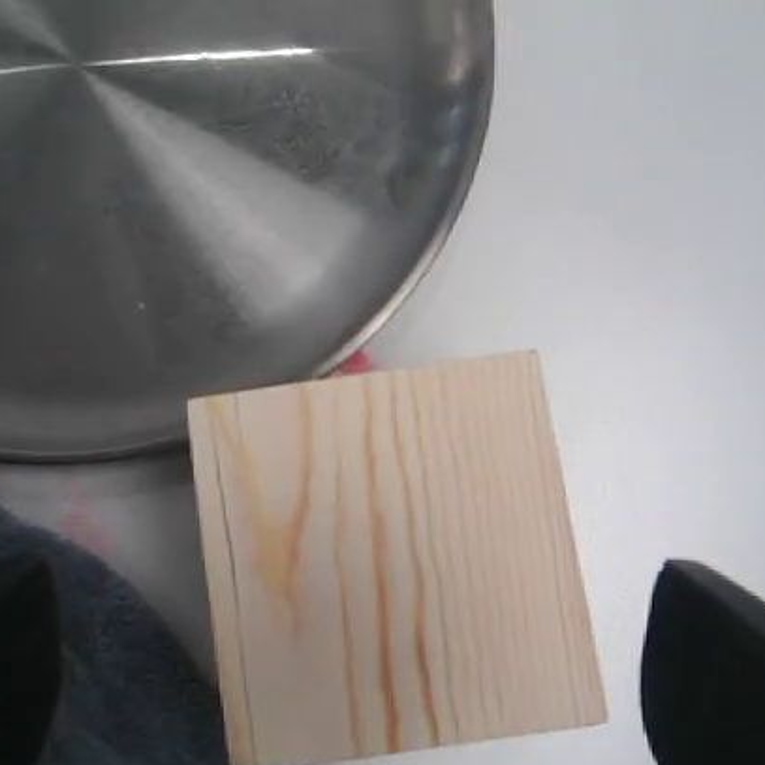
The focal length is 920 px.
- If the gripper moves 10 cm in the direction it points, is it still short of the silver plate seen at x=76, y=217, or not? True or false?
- true
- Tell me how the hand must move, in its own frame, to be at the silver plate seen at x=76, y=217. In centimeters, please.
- 8.1 cm left, 3.0 cm up, 19.1 cm forward
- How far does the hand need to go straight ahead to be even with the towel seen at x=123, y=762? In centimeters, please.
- 9.4 cm
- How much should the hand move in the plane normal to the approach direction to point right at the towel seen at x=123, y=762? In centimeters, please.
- 5.7 cm left, 9.5 cm down
